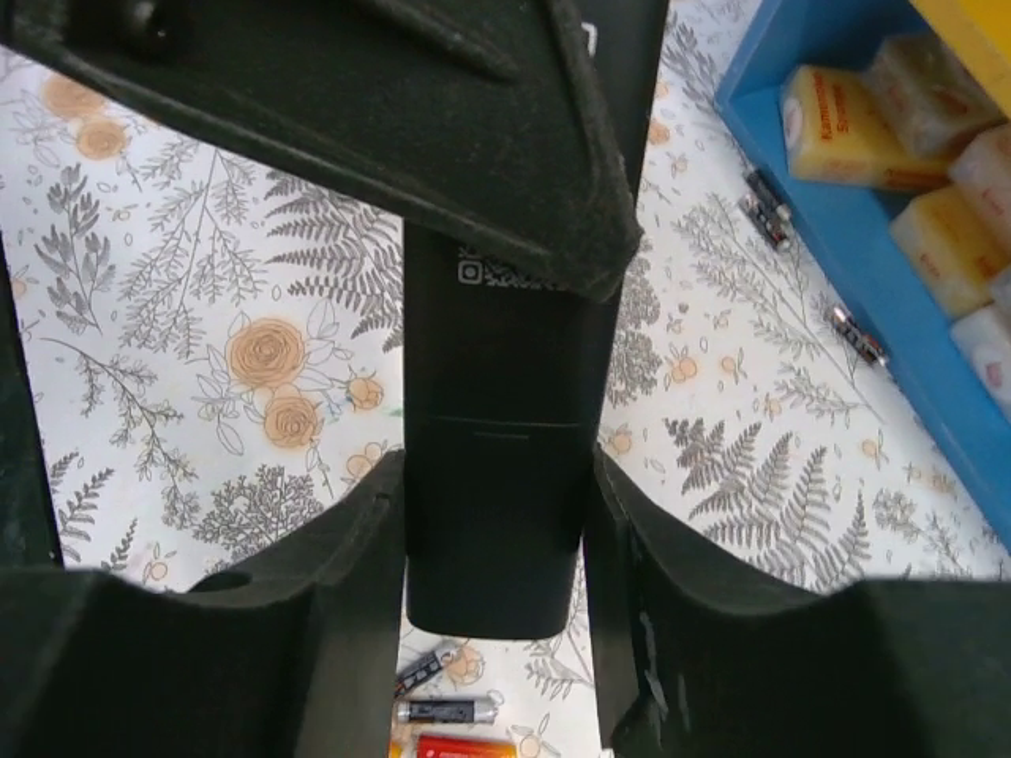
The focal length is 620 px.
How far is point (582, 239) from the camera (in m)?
0.096
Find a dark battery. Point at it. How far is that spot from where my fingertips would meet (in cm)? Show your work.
Where the fingertips would meet: at (500, 466), depth: about 14.9 cm
Dark battery: at (760, 185), depth: about 38.5 cm
Ahead = object depth - fingertip depth = 38.5 - 14.9 = 23.6 cm
Right of the fingertips: about 16.0 cm
Down from the fingertips: about -14.4 cm
Distance = sqrt(ahead^2 + right^2 + down^2) = sqrt(23.6^2 + 16.0^2 + (-14.4)^2) = 31.9 cm
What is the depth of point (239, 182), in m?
0.361
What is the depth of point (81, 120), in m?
0.366
